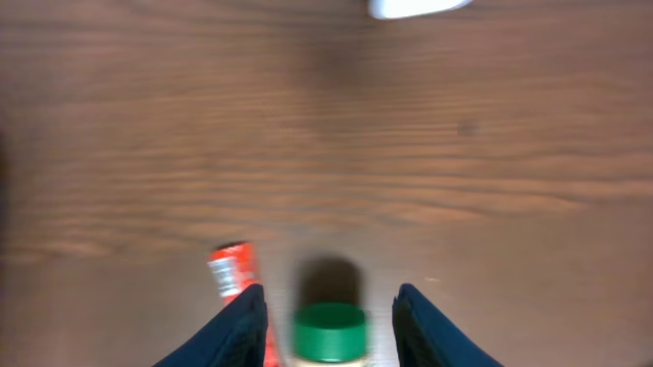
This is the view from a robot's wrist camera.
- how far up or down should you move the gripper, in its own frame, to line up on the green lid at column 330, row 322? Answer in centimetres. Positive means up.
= -13.5
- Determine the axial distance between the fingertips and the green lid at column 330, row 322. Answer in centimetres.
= 11.0
